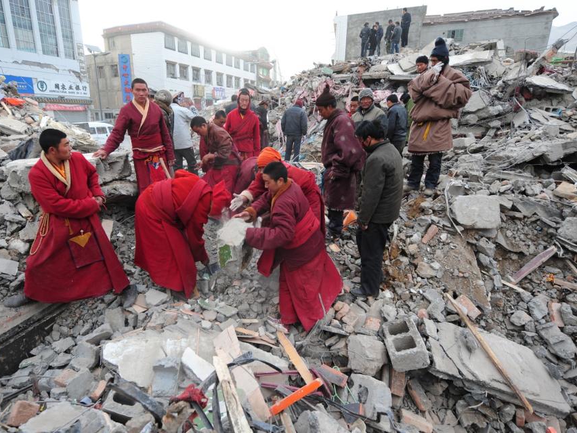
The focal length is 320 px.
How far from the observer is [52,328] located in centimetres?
296

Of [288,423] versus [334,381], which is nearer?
[288,423]

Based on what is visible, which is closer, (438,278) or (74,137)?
(438,278)

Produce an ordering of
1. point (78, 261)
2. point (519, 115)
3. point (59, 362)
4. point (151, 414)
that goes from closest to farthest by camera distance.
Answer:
1. point (151, 414)
2. point (59, 362)
3. point (78, 261)
4. point (519, 115)

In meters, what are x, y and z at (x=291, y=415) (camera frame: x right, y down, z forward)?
(0.02, 1.31, 2.10)

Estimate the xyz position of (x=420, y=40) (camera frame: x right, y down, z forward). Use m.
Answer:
(7.36, -9.83, 18.09)

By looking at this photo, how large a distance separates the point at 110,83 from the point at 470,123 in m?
28.1

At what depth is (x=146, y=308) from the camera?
9.99 ft

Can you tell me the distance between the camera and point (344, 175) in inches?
152

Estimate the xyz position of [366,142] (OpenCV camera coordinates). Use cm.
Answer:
(75, -71, 310)

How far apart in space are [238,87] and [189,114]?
3909 centimetres

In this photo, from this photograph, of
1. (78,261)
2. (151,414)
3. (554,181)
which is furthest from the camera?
(554,181)

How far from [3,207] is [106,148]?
136 centimetres

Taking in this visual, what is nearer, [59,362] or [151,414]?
[151,414]

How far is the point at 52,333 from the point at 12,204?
1.72 metres

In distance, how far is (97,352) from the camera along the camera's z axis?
96.0 inches

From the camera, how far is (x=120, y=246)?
12.8 ft

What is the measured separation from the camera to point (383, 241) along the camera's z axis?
328 centimetres

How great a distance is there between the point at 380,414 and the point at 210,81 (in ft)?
120

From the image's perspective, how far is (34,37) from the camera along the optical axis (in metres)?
16.1

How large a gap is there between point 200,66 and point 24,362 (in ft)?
113

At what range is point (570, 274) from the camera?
12.8ft

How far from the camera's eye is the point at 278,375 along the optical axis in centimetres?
234
